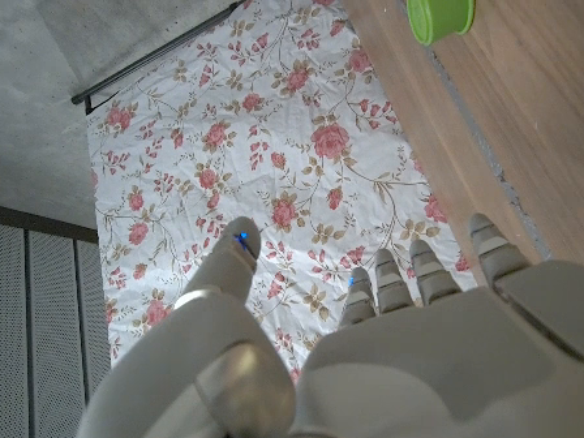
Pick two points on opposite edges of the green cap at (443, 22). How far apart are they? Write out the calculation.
Actual size: about 4.7 cm
Opposite edges: (409, 22), (472, 22)
Size in the image = 472 - 409 = 63 px
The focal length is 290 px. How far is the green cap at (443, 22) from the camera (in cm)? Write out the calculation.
Depth = focal length * actual size / size in the image = 290 * 4.7 / 63 = 21.6 cm
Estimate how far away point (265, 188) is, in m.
0.659
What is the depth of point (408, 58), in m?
0.382
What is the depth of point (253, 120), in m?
0.698
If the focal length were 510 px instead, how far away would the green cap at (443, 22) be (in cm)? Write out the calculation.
Depth = focal length * actual size / size in the image = 510 * 4.7 / 63 = 38.0 cm
